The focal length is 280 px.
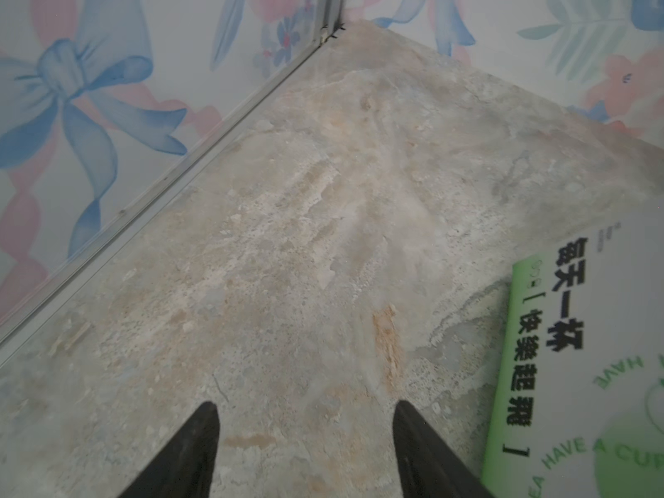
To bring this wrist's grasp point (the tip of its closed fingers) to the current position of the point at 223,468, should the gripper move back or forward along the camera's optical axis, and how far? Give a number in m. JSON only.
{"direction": "forward", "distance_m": 0.058}

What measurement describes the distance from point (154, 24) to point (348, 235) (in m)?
0.212

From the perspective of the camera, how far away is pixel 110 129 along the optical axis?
0.663 feet

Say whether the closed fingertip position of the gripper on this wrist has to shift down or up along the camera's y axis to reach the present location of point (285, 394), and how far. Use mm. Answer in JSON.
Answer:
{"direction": "down", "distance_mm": 36}

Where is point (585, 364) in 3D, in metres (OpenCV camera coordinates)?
(0.129, 0.056, 0.155)

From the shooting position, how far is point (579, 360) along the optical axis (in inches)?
6.20

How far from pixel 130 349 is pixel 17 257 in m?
0.108

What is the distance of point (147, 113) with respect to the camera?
226 mm

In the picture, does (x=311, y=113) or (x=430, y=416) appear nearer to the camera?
(x=430, y=416)

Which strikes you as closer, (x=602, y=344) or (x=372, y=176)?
(x=602, y=344)

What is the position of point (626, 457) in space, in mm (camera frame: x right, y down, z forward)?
(118, 79, 123)

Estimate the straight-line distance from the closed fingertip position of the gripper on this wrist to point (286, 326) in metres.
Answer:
0.106

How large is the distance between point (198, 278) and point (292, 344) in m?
0.084

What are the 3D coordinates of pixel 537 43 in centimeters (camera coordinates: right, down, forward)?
(25.7, -24.4, 38.4)

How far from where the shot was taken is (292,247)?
227mm

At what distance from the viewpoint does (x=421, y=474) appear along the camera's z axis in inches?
2.96

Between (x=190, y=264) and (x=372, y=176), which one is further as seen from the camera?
(x=372, y=176)

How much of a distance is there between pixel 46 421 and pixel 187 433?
0.493ft

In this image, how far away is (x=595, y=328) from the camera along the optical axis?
0.524ft

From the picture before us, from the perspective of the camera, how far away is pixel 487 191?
0.991ft

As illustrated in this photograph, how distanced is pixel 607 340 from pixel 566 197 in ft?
0.725

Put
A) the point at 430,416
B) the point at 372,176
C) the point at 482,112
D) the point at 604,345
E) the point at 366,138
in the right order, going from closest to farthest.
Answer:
the point at 604,345 < the point at 430,416 < the point at 372,176 < the point at 366,138 < the point at 482,112

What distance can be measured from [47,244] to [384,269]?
26.3 centimetres

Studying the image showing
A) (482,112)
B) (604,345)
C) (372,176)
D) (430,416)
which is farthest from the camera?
(482,112)

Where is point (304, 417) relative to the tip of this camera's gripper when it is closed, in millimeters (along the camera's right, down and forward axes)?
(-9, 47, 79)

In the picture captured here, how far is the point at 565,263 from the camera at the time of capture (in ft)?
0.651

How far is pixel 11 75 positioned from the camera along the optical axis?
0.450 feet
